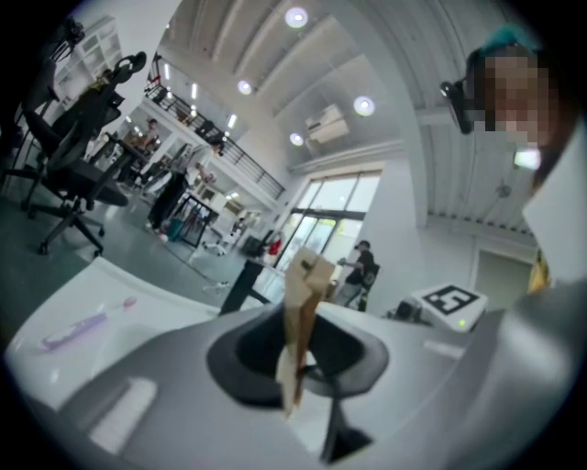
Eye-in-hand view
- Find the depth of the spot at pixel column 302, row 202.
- 5.58 meters, roughly.
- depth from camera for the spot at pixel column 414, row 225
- That's 2.14 meters.
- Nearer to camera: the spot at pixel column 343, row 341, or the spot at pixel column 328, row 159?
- The spot at pixel column 343, row 341 is nearer the lens.
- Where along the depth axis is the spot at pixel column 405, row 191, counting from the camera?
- Maybe 2.54 meters.
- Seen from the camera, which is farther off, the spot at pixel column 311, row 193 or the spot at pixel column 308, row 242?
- Looks like the spot at pixel column 311, row 193.
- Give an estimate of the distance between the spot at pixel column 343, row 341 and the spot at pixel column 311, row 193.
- ~5.74 meters
